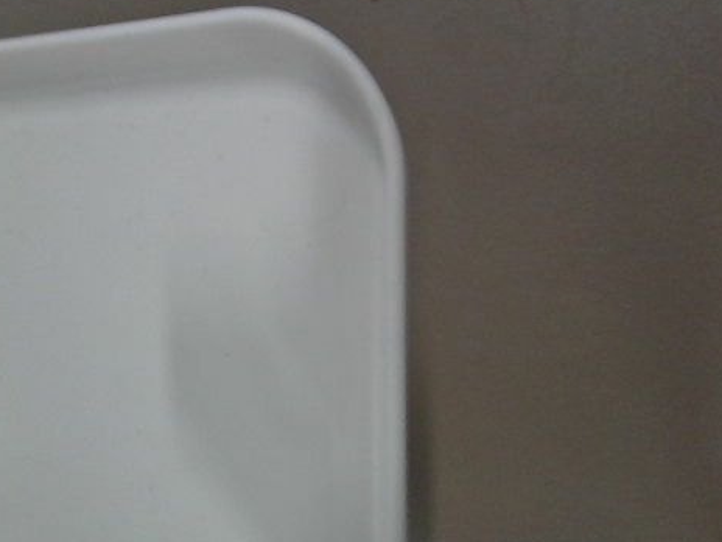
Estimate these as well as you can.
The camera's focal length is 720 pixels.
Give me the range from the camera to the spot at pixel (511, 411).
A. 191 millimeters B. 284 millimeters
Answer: B
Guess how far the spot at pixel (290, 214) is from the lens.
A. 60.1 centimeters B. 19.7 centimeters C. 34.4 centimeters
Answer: B
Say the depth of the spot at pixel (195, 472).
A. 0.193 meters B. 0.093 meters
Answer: A
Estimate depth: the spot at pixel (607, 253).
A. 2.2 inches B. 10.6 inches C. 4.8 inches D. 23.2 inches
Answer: B
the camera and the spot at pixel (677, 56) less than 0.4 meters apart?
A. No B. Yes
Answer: B
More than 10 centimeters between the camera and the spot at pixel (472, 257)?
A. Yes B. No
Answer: A
